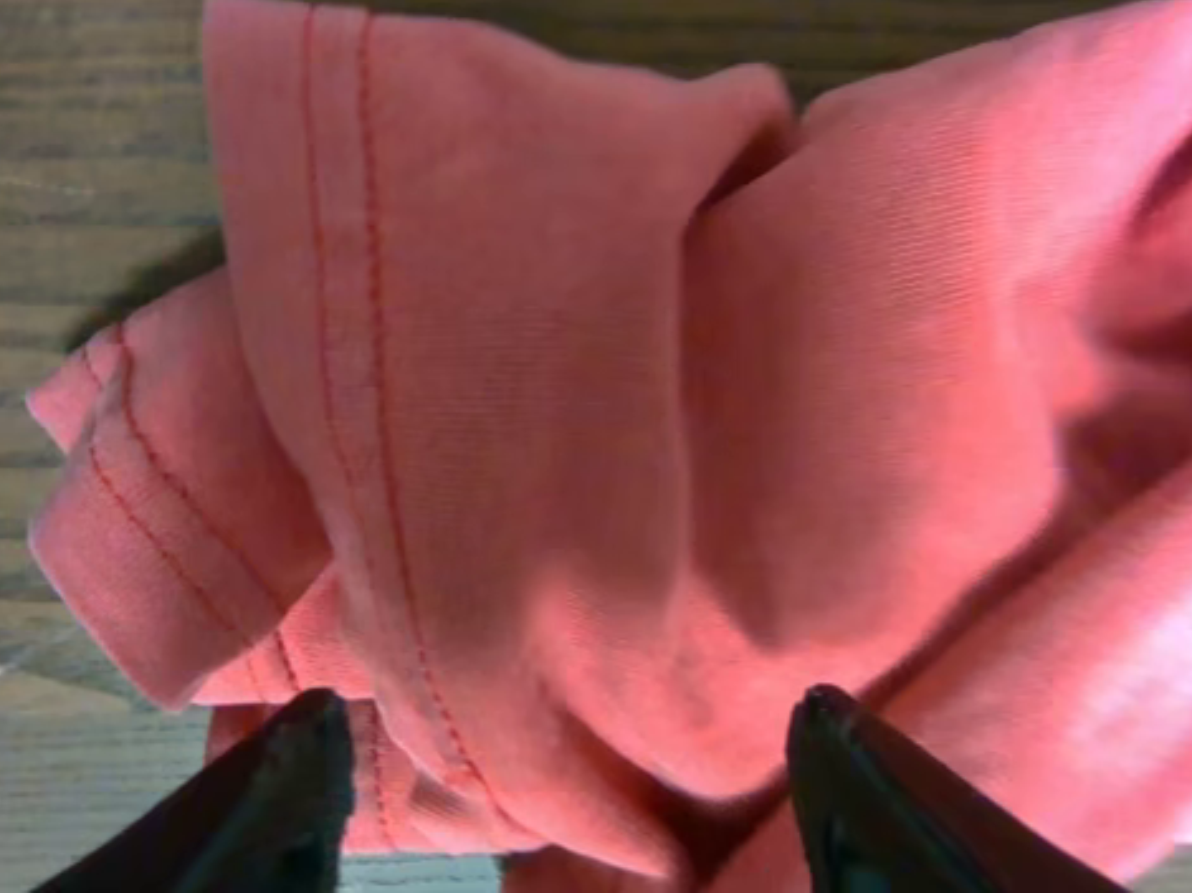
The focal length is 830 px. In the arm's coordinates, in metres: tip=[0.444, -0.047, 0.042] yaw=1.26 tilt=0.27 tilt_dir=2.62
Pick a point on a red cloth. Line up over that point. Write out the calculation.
Red cloth: pixel (682, 400)
Where the gripper would land: (561, 700)
Gap right in the picture ≈ 0.014 m
Gap up in the picture ≈ 0.037 m
Picture right, in the arm's axes = (cos(yaw), sin(yaw)) = (cos(1.26), sin(1.26)) = (0.306, 0.952)
Picture up, in the arm's axes = (-sin(yaw), cos(yaw)) = (-0.952, 0.306)
Move = gap right · picture right + gap up · picture up = 0.014 · (0.306, 0.952) + 0.037 · (-0.952, 0.306) = (-0.031, 0.025) m
Target = tip + move = (0.444, -0.047) + (-0.031, 0.025) = (0.413, -0.022) m
Distance to move = √((-0.031)² + 0.025²) = 0.040 m
Lined up before moving (within 0.02 m)? 0.040 ≥ 0.02, so no
